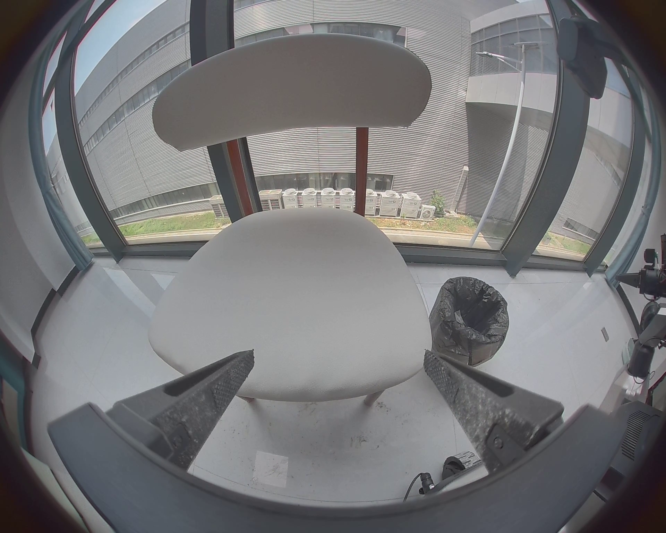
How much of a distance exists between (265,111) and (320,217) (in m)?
0.22

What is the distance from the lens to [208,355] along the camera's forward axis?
175mm

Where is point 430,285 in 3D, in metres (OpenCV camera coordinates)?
(0.471, 0.087, 0.788)

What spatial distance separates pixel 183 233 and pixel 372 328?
129.9 cm

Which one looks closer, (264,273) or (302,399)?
(302,399)

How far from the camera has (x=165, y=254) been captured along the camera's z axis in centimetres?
96.6

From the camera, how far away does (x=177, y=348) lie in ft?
0.58

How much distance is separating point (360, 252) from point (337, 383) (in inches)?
7.59

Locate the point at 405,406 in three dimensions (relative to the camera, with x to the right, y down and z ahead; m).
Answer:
(0.229, 0.436, 0.449)

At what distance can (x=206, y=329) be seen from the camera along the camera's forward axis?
197mm

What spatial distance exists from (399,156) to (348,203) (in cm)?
29.5

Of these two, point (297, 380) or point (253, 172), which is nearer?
point (297, 380)

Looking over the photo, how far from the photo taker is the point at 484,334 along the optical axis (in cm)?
39.2

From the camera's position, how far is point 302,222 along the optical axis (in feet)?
1.14

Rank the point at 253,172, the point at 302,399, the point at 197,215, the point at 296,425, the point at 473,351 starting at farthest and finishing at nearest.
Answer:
1. the point at 197,215
2. the point at 253,172
3. the point at 296,425
4. the point at 473,351
5. the point at 302,399

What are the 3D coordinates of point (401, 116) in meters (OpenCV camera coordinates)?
(0.112, -0.242, 0.226)

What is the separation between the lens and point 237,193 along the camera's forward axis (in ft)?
2.10

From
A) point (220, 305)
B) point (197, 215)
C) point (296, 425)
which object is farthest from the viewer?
point (197, 215)

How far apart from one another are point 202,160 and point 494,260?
163.5 cm

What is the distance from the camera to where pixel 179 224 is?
90.6 cm

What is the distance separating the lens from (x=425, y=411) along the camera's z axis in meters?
0.43

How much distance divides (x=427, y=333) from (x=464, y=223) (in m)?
0.88

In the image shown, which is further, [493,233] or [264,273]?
[493,233]
